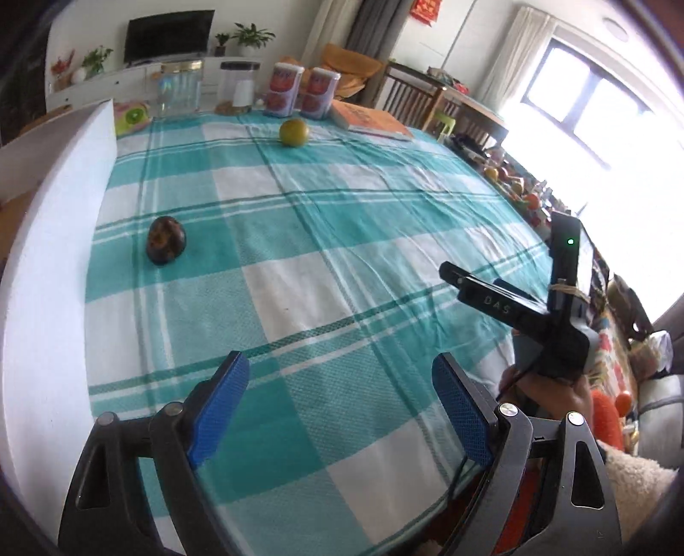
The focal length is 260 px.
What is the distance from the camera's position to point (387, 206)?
1.160 feet

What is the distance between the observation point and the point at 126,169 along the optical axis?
25.1 centimetres

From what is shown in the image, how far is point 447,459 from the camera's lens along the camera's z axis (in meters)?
0.165

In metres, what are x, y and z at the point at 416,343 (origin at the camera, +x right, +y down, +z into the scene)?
(0.069, 0.054, 0.226)

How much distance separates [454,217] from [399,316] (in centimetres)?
25.7

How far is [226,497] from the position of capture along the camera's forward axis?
0.111 meters

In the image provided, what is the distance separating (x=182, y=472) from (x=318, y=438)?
12.7 cm

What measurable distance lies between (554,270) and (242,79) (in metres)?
0.571

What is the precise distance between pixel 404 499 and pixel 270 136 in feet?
1.680

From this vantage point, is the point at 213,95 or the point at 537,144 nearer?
the point at 213,95

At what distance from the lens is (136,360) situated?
14.2 cm

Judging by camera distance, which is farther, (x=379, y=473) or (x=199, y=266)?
(x=199, y=266)

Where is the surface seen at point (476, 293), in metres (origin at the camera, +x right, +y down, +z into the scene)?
(0.101, 0.007, 0.177)

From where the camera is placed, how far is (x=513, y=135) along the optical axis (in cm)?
229.8

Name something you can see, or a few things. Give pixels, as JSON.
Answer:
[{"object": "white board", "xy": [47, 257]}]

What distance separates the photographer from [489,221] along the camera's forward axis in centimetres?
45.7

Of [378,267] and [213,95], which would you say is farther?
[213,95]

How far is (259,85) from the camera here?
42.4 centimetres
